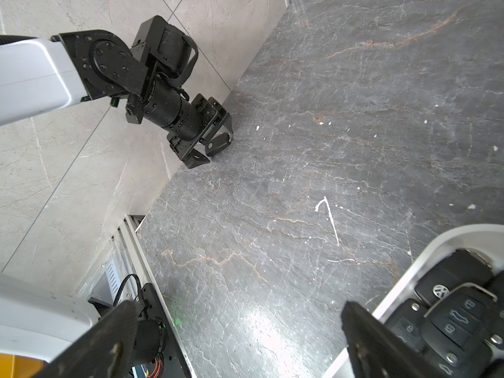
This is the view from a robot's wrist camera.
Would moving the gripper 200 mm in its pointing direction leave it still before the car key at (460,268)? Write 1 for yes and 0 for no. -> 0
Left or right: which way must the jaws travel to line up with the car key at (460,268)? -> Right.
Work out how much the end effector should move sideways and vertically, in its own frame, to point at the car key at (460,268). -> Right: 217 mm, then down: 72 mm.
